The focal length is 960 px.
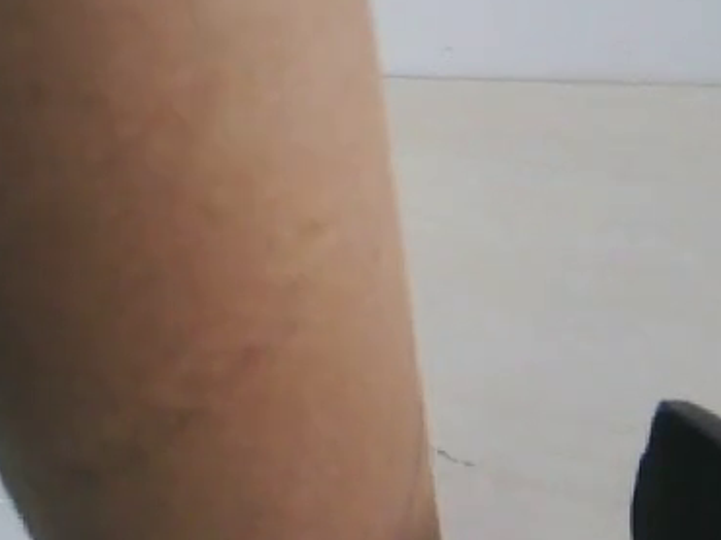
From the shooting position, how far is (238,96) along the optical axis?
0.068 metres

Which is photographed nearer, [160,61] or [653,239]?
[160,61]

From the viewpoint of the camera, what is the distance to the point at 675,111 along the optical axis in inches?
18.13

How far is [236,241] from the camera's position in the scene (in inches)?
2.94

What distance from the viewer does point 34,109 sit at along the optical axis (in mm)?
63

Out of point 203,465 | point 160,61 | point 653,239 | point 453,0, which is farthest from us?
point 453,0

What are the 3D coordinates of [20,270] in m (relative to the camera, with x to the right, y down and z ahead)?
(-0.026, 0.000, 0.072)

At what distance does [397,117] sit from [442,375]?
0.184m

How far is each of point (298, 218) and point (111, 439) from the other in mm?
26

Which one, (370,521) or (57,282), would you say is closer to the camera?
(57,282)

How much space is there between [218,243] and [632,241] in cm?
34.3

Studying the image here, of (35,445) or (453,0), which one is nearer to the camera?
(35,445)

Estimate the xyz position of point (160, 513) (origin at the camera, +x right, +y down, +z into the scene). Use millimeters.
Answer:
(-19, 23, 90)

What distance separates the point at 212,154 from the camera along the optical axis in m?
0.070

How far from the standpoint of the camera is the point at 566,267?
389mm

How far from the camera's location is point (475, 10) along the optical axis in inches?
19.14

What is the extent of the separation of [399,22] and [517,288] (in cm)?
18.8

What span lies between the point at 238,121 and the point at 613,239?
1.139ft

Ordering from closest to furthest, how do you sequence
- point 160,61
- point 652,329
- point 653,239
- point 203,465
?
point 160,61 → point 203,465 → point 652,329 → point 653,239

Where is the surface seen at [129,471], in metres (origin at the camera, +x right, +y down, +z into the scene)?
(-0.021, 0.018, 0.086)

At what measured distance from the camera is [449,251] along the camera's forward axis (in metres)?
0.407

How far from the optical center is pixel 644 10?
45.7 centimetres
